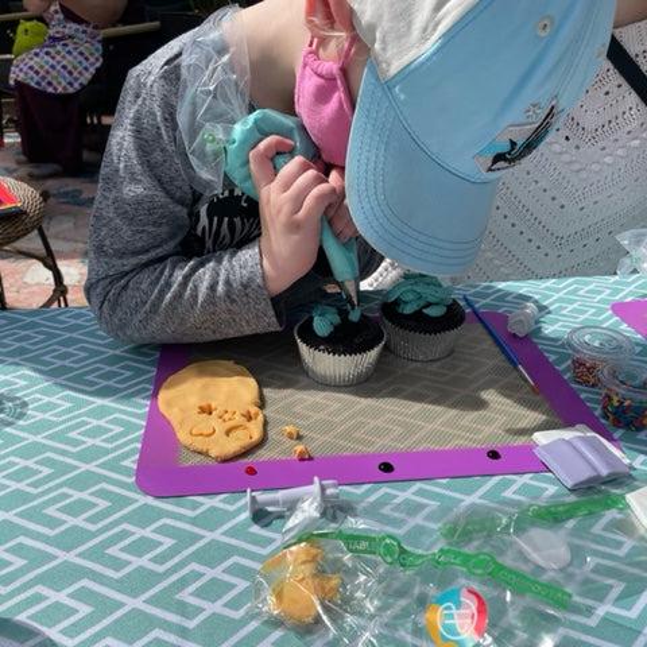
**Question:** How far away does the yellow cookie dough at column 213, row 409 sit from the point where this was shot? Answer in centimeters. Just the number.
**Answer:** 98.8

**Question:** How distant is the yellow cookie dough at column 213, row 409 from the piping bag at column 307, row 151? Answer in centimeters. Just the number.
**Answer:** 23.6

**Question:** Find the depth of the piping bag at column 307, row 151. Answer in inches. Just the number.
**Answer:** 39.9

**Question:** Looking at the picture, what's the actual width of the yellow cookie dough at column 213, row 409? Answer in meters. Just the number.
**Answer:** 0.094

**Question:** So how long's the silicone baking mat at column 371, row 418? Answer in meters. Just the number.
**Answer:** 0.369

